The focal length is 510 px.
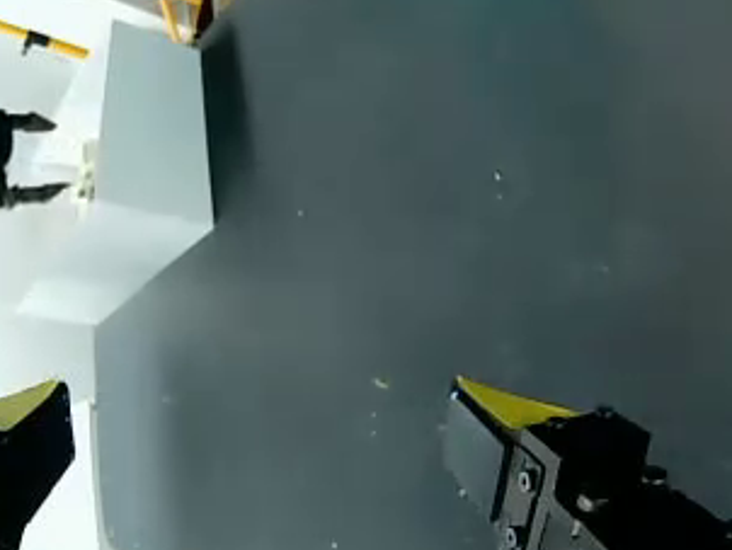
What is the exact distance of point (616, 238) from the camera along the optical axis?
261 mm

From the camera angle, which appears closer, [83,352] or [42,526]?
[42,526]

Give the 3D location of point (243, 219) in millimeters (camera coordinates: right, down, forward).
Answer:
(-123, -56, 504)

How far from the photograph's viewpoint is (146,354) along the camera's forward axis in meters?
0.61

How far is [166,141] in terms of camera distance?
0.53m

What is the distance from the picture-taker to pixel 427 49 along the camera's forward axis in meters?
0.37

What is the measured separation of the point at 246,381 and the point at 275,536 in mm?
150

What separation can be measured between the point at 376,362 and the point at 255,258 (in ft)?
0.59

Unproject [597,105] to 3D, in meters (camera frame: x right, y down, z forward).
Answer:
(0.144, -0.095, 0.274)

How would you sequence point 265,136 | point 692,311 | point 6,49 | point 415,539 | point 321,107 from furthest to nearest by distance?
point 6,49, point 265,136, point 321,107, point 415,539, point 692,311

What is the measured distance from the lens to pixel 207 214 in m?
0.54

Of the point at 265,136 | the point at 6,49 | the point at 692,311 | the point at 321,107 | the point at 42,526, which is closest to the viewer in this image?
the point at 692,311

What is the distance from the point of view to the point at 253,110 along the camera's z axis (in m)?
0.52

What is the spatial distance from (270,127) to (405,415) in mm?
316

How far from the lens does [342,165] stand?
16.50 inches

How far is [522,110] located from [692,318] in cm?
16.8

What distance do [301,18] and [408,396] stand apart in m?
0.39

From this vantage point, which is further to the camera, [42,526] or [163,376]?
[42,526]

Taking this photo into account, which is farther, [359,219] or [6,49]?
[6,49]

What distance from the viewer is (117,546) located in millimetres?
612

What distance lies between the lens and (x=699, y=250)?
0.746 ft

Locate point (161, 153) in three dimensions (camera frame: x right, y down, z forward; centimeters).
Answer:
(-22.4, -13.3, 52.1)

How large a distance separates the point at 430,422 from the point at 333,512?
4.50 inches
